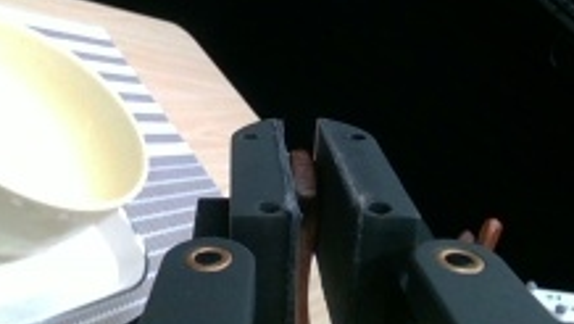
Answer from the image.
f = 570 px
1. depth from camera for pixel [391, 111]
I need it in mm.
1414 millimetres
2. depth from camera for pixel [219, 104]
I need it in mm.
582 millimetres
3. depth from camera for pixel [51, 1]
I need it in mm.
476 millimetres
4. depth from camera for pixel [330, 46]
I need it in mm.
1460 millimetres
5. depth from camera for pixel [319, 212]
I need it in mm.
103 millimetres
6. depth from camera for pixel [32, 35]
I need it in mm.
286 millimetres
